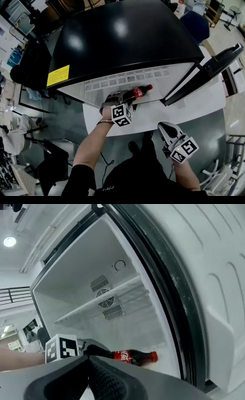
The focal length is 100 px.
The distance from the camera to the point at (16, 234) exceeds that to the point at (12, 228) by 1 ft.
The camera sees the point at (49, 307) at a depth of 1 ft.
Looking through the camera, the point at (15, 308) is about 8 ft away.
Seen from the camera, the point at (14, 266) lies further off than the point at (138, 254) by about 9 ft.
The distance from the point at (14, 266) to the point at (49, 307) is 18 ft.
